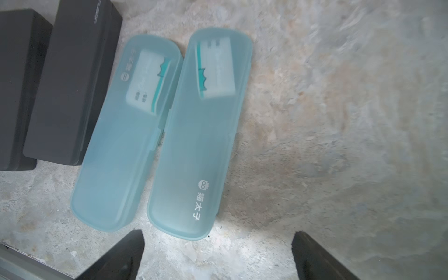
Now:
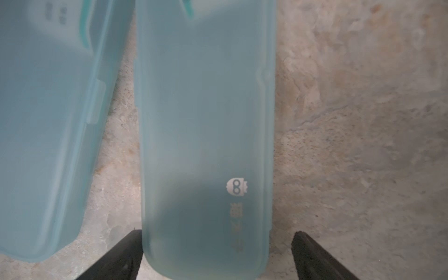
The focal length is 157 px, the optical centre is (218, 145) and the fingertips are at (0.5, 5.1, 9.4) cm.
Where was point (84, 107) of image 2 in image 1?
[148, 142]
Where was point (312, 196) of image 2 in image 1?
[275, 192]
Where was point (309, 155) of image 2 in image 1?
[272, 168]
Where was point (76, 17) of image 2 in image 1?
[150, 99]
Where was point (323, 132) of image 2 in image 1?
[279, 156]
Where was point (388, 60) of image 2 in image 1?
[310, 118]
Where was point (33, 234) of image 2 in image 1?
[112, 215]
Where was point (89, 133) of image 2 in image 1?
[149, 156]
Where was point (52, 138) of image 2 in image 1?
[129, 159]
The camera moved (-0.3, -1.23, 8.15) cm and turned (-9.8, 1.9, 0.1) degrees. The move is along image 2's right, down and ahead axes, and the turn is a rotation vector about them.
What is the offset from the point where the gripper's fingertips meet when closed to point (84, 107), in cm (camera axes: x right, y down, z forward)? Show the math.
In image 1: (148, 142)
Lens distortion: small
Corrected for the turn = (148, 142) rotated by (9.8, -1.9, -0.1) degrees = (140, 115)
Shift in x = 140 − 84 = 56 px
Pixels from centre = 140 − 218 = -78 px
Depth = (focal length × move right − pixels from centre × move ahead) / shift = (157 × (-0.3) − (-78) × 8.15) / 56 = (-47.1 − (-635.7)) / 56 = 588.6 / 56 = 10.5 cm
Right of the camera = (x − centre x) × depth / focal length = (84 − 218) × 10.5 / 157 = -9.0 cm
Down from the camera = (y − centre y) × depth / focal length = (107 − 145) × 10.5 / 157 = -2.5 cm
From the fingertips = (right, down, depth) − fingertips = (-9.0, -2.5, 10.5) − (0.5, 5.1, 9.4) = (-9.5, -7.6, 1.1) cm
Is that point where the fingertips would close? no
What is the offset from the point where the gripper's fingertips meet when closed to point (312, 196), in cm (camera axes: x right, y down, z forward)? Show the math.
In image 1: (275, 192)
Lens distortion: small
Corrected for the turn = (275, 192) rotated by (9.8, -1.9, -0.1) degrees = (267, 163)
Shift in x = 267 − 312 = -45 px
Pixels from centre = 267 − 218 = 49 px
Depth = (focal length × move right − pixels from centre × move ahead) / shift = (157 × (-0.3) − 49 × 8.15) / (-45) = (-47.1 − 399.35) / (-45) = -446.45 / (-45) = 9.9 cm
Right of the camera ≈ 6.0 cm
Down from the camera ≈ 3.0 cm
From the fingertips = (right, down, depth) − fingertips = (6.0, 3.0, 9.9) − (0.5, 5.1, 9.4) = (5.5, -2.1, 0.5) cm
Is that point where the fingertips would close? no
